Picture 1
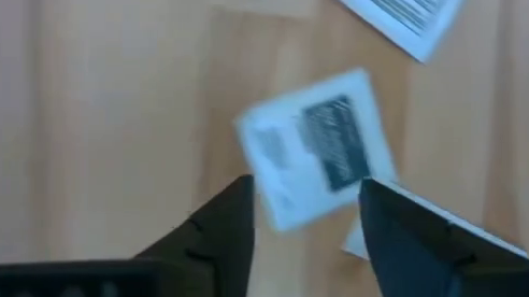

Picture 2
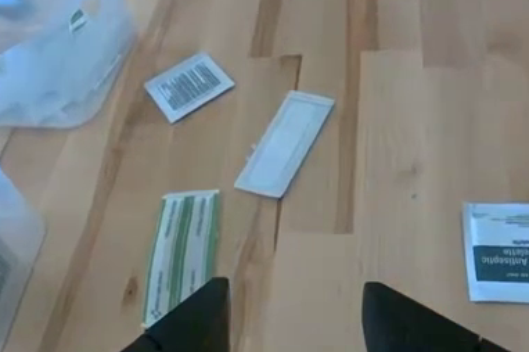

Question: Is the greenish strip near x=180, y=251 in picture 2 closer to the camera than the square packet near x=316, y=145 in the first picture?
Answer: Nope.

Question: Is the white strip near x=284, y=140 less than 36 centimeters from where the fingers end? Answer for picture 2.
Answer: Yep.

